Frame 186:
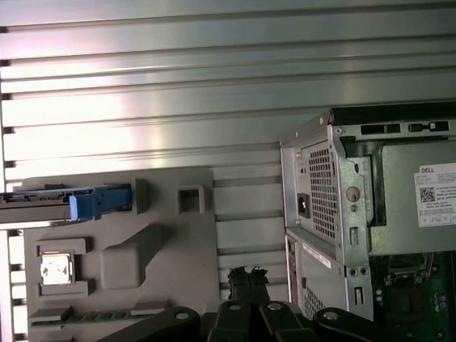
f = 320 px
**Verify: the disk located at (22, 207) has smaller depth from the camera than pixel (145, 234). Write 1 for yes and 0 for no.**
1

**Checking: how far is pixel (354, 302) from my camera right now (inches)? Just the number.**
8

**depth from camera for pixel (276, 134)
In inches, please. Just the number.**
15

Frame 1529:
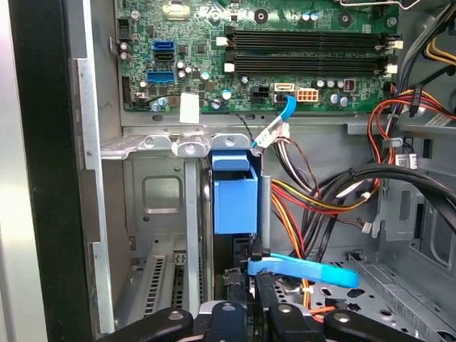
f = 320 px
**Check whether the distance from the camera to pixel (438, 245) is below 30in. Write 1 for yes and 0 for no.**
1

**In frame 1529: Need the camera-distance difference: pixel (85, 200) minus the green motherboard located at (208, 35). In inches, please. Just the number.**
-6

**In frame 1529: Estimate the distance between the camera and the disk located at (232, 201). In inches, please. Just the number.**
6

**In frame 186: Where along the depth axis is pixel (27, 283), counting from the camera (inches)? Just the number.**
14

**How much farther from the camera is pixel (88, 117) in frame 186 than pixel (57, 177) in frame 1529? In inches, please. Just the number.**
9

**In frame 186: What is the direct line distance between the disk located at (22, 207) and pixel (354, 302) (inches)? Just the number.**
9

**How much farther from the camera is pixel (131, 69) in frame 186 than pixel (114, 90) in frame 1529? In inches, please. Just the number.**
4

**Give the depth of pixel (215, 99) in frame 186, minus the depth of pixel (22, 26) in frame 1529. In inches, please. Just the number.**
10

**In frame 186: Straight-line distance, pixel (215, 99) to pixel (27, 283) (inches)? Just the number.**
12

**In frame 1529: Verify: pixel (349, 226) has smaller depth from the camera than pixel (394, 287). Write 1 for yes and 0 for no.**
0

